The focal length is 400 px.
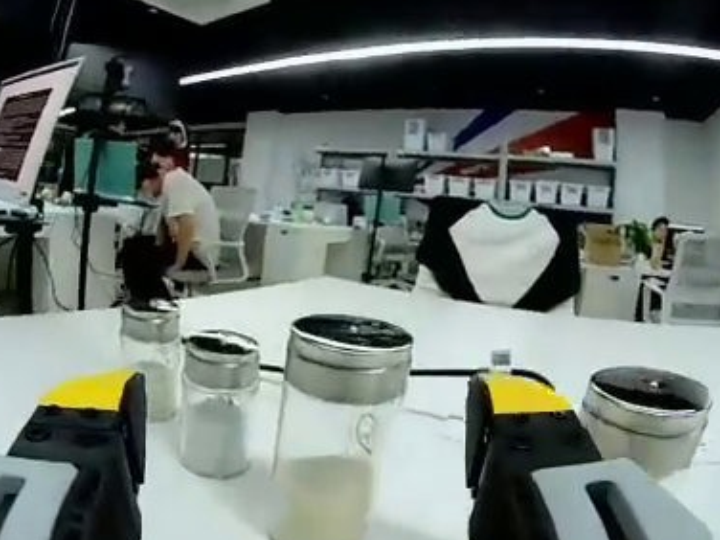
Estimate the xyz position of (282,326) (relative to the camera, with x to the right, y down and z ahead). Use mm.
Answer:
(-109, 83, 573)

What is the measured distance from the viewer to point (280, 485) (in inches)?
6.61

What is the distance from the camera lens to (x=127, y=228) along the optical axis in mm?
1869

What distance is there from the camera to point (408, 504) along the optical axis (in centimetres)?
22.3

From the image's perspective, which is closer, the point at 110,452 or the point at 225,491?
the point at 110,452

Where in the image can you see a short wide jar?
[646,416]

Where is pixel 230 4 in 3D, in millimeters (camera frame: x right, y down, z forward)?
(-977, -2055, 2540)

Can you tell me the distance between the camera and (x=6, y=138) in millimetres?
460

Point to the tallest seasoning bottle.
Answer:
(330,439)

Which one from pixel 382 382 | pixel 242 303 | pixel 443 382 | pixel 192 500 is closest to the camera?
pixel 382 382

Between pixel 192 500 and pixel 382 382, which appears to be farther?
pixel 192 500

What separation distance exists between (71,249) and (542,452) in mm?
1958

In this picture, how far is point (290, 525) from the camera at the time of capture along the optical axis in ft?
0.545

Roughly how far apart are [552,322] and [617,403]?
711mm

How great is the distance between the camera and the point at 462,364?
48.7 cm

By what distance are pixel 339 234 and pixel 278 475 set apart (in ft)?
11.894

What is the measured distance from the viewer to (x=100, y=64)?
1.479m

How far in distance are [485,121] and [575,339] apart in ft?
15.034

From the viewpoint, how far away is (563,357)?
0.534m
